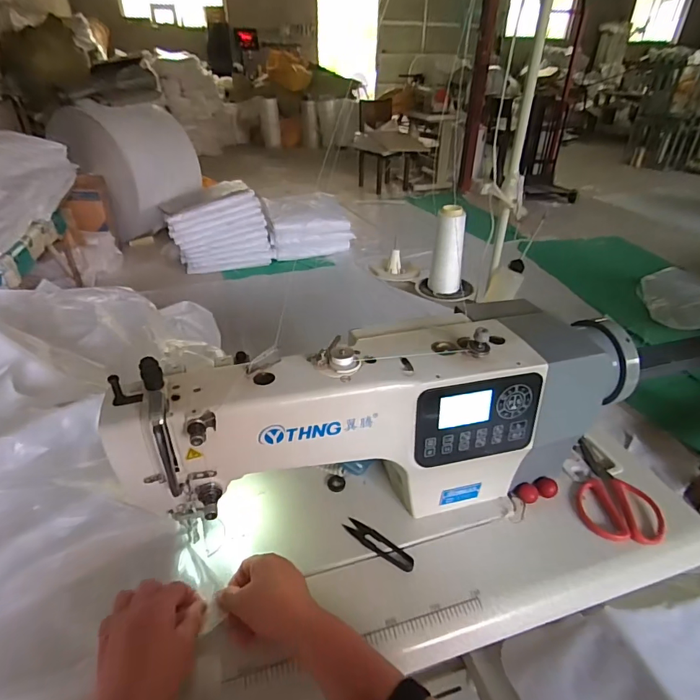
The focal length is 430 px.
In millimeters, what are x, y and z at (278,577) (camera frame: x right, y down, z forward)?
(-72, 227, 435)

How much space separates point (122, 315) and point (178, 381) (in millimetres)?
1117

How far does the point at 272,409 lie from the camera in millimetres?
428

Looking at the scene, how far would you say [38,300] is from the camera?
1.368m

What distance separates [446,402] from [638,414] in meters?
1.766

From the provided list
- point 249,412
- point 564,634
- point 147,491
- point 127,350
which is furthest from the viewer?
point 127,350

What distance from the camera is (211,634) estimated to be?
0.444 metres

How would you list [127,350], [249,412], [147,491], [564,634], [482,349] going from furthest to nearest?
[127,350], [564,634], [147,491], [482,349], [249,412]

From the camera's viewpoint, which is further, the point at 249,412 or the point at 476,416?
the point at 476,416

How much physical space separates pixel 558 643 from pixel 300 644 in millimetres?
641

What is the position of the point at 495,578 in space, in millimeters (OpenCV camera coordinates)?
(171, 268, 509)

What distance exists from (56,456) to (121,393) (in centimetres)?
23.8

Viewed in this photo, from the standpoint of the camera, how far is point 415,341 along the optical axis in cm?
51.9

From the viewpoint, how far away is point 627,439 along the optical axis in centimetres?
185.7

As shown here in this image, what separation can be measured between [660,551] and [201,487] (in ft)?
1.847

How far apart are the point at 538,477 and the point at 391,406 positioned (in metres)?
0.301

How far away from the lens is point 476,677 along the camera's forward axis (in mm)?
1026

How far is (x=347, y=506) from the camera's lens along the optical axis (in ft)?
1.932

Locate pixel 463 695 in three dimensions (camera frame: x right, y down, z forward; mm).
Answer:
(271, 825, 1035)

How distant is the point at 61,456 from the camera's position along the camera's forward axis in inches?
22.22

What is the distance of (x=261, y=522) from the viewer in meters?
0.571

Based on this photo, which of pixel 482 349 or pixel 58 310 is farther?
pixel 58 310
